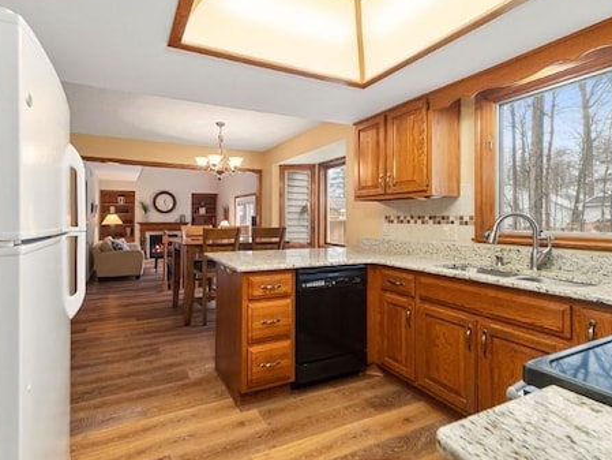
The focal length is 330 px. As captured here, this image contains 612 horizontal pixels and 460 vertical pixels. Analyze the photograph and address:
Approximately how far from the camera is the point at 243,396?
2134mm

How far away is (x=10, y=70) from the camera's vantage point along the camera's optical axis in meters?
0.67

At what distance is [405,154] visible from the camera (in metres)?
2.74

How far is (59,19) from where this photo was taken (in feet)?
5.01

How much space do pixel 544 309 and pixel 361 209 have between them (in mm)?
2135

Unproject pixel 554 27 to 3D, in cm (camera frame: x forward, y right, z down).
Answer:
(179, 123, -102)

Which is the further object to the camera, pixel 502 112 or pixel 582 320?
pixel 502 112

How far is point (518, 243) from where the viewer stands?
2.33 metres

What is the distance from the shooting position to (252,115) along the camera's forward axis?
390 centimetres

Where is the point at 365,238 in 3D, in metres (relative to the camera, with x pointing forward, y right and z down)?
(3.49, 0.58, 0.07)

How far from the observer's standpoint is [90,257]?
612 cm

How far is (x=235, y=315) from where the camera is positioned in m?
2.17

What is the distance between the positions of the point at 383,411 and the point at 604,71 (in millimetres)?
2282

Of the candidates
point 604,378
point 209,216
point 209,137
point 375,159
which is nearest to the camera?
point 604,378

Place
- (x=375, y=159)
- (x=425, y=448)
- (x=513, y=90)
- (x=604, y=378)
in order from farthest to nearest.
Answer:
1. (x=375, y=159)
2. (x=513, y=90)
3. (x=425, y=448)
4. (x=604, y=378)

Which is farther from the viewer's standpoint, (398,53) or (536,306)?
(398,53)

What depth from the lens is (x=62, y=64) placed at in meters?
1.96

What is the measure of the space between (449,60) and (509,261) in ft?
4.34

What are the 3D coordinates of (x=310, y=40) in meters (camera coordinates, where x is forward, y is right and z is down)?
(2.16, 0.01, -1.24)

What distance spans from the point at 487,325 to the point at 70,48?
2.78 metres

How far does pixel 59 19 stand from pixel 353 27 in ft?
5.62

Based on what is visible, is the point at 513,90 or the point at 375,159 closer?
the point at 513,90

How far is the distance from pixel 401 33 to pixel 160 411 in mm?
2759
